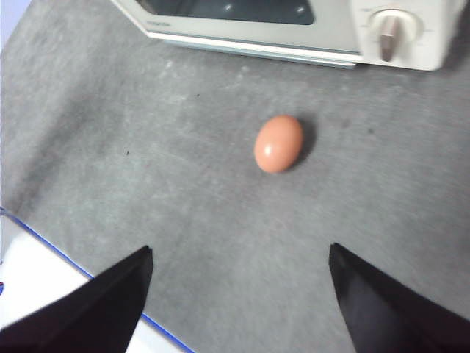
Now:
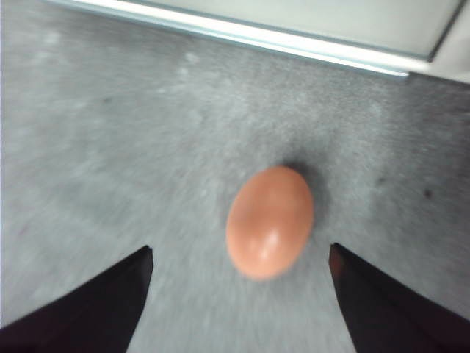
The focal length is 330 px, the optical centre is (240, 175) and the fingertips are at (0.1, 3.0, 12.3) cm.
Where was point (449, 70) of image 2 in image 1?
[374, 59]
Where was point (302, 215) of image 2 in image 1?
[294, 136]
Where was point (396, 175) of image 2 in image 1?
[354, 122]
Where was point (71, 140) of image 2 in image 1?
[177, 117]
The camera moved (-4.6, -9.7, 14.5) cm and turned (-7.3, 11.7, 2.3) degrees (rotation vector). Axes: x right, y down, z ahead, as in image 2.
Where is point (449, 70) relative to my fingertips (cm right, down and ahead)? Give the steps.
Same point in image 1: (374, 59)
Lens distortion: small
Corrected for the turn = (374, 59) rotated by (7.3, -11.7, -2.3) degrees = (300, 14)
Disparity in x = 300 - 449 = -149 px
Pixels from centre = 300 - 240 = 60 px
Depth = (focal length × move right - pixels from centre × move ahead) / disparity = (330 × (-4.6) - 60 × 14.5) / (-149) = (-1518 - 870) / (-149) = -2388 / (-149) = 16.0 cm
Right of the camera = (x - centre x) × depth / focal length = (449 - 240) × 16.0 / 330 = 10.1 cm
Down from the camera = (y - centre y) × depth / focal length = (70 - 175) × 16.0 / 330 = -5.1 cm
From the fingertips = (right, down, depth) - fingertips = (10.1, -5.1, 16.0) - (0.1, 3.0, 12.3) = (10.0, -8.1, 3.7) cm
Between the fingers? no
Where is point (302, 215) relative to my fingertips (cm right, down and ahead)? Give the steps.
Same point in image 1: (294, 136)
Lens distortion: small
Corrected for the turn = (294, 136) rotated by (7.3, -11.7, -2.3) degrees = (224, 92)
Disparity in y = 92 - 215 = -123 px
Pixels from centre = 92 - 175 = -83 px
Depth = (focal length × move down - pixels from centre × move ahead) / disparity = (330 × (-9.7) - (-83) × 14.5) / (-123) = (-3201 - (-1203.5)) / (-123) = -1997.5 / (-123) = 16.2 cm
Right of the camera = (x - centre x) × depth / focal length = (302 - 240) × 16.2 / 330 = 3.0 cm
Down from the camera = (y - centre y) × depth / focal length = (215 - 175) × 16.2 / 330 = 2.0 cm
From the fingertips = (right, down, depth) - fingertips = (3.0, 2.0, 16.2) - (0.1, 3.0, 12.3) = (2.9, -1.0, 3.9) cm
Between the fingers? no
